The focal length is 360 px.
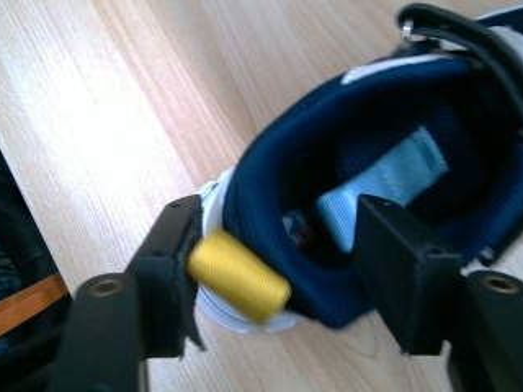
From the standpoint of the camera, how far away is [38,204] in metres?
0.18

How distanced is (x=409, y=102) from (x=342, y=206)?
0.155 feet

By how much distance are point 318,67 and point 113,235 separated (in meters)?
0.14

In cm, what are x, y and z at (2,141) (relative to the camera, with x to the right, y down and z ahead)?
(-14.1, -3.0, 18.7)

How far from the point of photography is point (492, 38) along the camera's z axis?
4.28 inches

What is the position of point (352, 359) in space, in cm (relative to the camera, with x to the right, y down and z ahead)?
(4.5, 8.1, 17.7)

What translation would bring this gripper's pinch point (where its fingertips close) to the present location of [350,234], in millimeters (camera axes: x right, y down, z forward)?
(29, 8, 26)

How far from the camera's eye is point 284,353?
176 mm

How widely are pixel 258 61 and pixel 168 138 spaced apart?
0.07m

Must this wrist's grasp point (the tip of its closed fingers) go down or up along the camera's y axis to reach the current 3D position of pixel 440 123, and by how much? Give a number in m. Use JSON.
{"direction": "up", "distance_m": 0.034}

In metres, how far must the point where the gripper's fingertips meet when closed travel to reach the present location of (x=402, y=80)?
0.06

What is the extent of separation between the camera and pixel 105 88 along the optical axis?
194mm

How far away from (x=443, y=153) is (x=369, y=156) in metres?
0.03

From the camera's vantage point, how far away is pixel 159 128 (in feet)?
0.63

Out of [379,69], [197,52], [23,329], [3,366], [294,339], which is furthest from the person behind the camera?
[23,329]

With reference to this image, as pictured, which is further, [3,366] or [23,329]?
[23,329]

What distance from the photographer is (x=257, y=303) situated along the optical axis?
3.80 inches

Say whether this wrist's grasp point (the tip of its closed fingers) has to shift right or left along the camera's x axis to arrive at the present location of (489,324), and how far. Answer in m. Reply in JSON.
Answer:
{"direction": "right", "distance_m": 0.032}

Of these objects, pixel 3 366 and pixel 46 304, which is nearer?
pixel 3 366

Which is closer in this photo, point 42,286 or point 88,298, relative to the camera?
point 88,298

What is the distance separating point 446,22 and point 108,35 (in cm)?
17.2

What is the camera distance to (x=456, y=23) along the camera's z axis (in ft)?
0.37

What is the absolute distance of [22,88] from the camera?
0.631ft

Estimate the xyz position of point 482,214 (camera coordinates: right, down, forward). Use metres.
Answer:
(0.069, 0.006, 0.113)

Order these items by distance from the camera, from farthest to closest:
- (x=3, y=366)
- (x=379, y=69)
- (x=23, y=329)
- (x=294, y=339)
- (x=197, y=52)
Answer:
(x=23, y=329) → (x=197, y=52) → (x=294, y=339) → (x=379, y=69) → (x=3, y=366)

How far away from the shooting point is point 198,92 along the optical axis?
195mm
